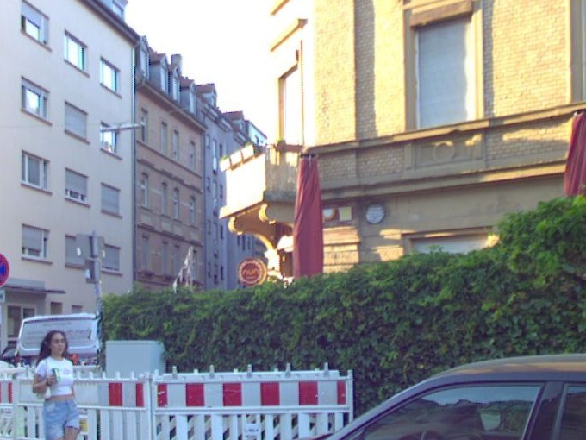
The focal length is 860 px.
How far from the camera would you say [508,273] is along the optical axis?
8.34 meters

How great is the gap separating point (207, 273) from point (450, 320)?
4729 cm

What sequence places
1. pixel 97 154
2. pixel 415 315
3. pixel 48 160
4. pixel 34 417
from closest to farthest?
pixel 34 417, pixel 415 315, pixel 48 160, pixel 97 154

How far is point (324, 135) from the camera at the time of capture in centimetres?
1772

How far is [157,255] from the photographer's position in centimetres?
4631

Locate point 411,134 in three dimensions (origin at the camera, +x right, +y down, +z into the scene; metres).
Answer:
(2.12, -1.49, 16.63)

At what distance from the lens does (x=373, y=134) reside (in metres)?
17.2

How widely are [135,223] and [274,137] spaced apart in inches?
982

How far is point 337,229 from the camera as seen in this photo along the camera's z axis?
1732cm

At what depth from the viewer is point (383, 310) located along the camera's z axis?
29.1 feet

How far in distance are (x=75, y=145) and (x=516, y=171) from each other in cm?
2533

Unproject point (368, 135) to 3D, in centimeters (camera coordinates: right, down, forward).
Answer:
(139, -157, 1734)

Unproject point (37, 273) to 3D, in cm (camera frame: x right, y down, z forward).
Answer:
(-1003, 195, 3277)

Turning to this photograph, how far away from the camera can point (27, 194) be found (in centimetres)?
3238

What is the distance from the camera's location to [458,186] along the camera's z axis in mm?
16210

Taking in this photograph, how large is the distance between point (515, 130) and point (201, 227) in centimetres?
3972

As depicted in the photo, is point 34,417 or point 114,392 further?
point 114,392

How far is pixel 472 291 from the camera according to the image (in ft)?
28.0

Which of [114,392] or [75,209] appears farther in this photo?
[75,209]

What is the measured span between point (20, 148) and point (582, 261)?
27.6 m

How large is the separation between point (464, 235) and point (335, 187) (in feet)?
8.68

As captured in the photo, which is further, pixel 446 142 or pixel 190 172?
pixel 190 172

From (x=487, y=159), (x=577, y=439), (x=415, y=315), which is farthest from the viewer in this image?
(x=487, y=159)
